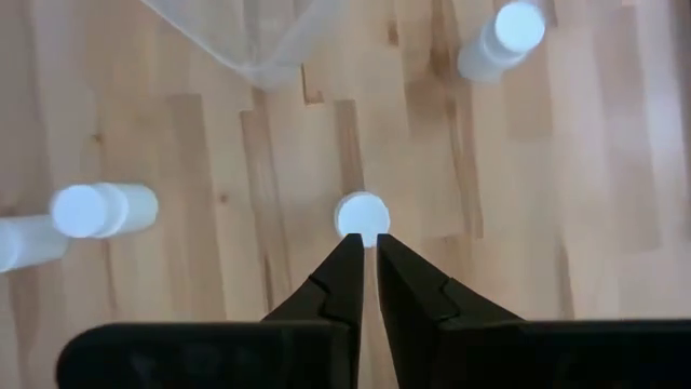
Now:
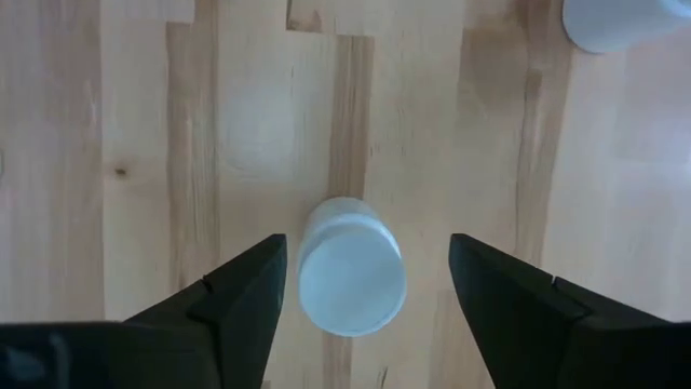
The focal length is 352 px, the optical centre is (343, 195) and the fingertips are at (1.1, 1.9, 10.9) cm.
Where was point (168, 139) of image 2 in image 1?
[248, 176]
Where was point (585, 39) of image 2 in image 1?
[474, 76]
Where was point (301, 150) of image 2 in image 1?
[324, 169]
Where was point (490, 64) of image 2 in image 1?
[424, 99]
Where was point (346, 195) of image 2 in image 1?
[355, 190]
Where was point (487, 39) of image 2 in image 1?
[420, 86]
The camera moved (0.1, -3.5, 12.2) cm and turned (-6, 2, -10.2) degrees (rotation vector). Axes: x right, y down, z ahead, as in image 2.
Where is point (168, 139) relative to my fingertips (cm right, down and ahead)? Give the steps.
In image 1: (248, 176)
Lens distortion: small
With the camera's turn undone = (248, 176) rotated by (6, -2, 10.2) degrees = (242, 120)
Disparity in x = 242 - 168 = 74 px
Pixels from centre = 242 - 343 = -101 px
Depth = (focal length * move right - pixels from centre * move ahead) / disparity = (352 * 0.1 - (-101) * 12.2) / 74 = (35.2 - (-1232.2)) / 74 = 1267.4 / 74 = 17.1 cm
Right of the camera = (x - centre x) * depth / focal length = (168 - 343) * 17.1 / 352 = -8.5 cm
Down from the camera = (y - centre y) * depth / focal length = (139 - 195) * 17.1 / 352 = -2.7 cm
Offset = (right, down, depth) - fingertips = (-8.5, -2.7, 17.1) - (1.1, 1.9, 10.9) = (-9.6, -4.6, 6.2) cm
Between the fingers? no
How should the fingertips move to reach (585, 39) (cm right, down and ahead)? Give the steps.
In image 1: (474, 76)
Lens distortion: small
With the camera's turn undone = (474, 76) rotated by (6, -2, 10.2) degrees = (488, 61)
Disparity in x = 488 - 585 = -97 px
Pixels from centre = 488 - 343 = 145 px
Depth = (focal length * move right - pixels from centre * move ahead) / disparity = (352 * 0.1 - 145 * 12.2) / (-97) = (35.2 - 1769) / (-97) = -1733.8 / (-97) = 17.9 cm
Right of the camera ≈ 12.5 cm
Down from the camera ≈ -8.0 cm
Offset = (right, down, depth) - fingertips = (12.5, -8.0, 17.9) - (1.1, 1.9, 10.9) = (11.4, -9.9, 7.0) cm
Between the fingers? no
